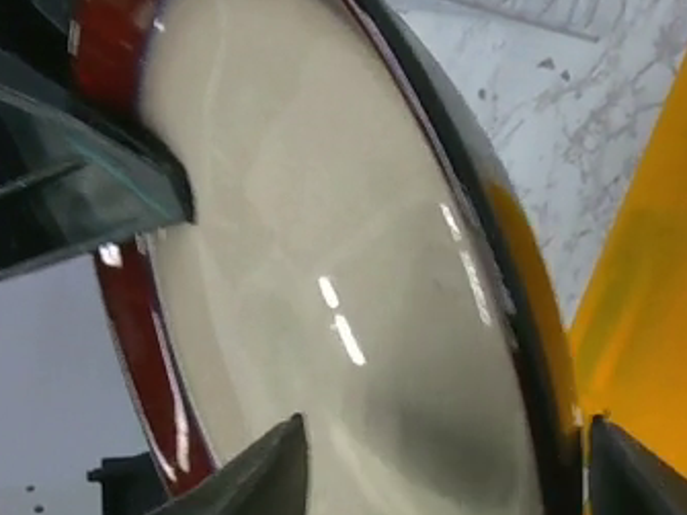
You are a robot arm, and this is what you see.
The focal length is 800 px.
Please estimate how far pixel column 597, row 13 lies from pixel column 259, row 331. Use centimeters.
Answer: 31.2
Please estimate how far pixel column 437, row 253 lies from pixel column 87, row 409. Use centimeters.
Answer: 79.9
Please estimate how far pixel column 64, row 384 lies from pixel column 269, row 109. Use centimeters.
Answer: 74.6
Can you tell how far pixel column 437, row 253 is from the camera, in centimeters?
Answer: 13.9
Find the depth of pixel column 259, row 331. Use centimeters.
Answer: 21.3
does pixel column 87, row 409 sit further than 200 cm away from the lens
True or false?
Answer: False.
